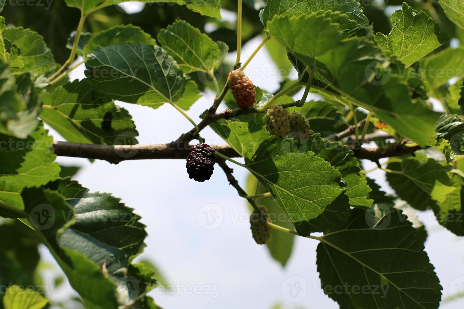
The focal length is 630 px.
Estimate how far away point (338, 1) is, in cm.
30.8
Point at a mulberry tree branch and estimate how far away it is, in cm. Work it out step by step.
Position in the image: (183, 152)
Edges: (56, 152), (417, 149)
Size in pixels = √((417 - 56)² + (152 - 149)²) = 361 px
Actual size ≈ 19.6 cm
Depth = focal length × actual size / size in pixels = 630 × 19.6 / 361 = 34.2 cm
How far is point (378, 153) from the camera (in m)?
0.38
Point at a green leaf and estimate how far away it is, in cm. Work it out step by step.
Position in the image: (356, 73)
Edges: (276, 16), (434, 133)
Size in pixels = √((434 - 276)² + (133 - 16)²) = 197 px
Actual size ≈ 8.2 cm
Depth = focal length × actual size / size in pixels = 630 × 8.2 / 197 = 26.2 cm
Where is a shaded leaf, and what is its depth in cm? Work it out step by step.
Position in the image: (301, 184)
Edges: (260, 145), (342, 224)
Size in pixels = √((342 - 260)² + (224 - 145)²) = 114 px
Actual size ≈ 5.7 cm
Depth = focal length × actual size / size in pixels = 630 × 5.7 / 114 = 31.5 cm
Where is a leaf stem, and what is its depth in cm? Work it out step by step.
Position in the image: (73, 50)
Edges: (50, 84), (86, 14)
Size in pixels = √((86 - 50)² + (84 - 14)²) = 79 px
Actual size ≈ 4.8 cm
Depth = focal length × actual size / size in pixels = 630 × 4.8 / 79 = 38.3 cm
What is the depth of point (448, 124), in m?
0.34
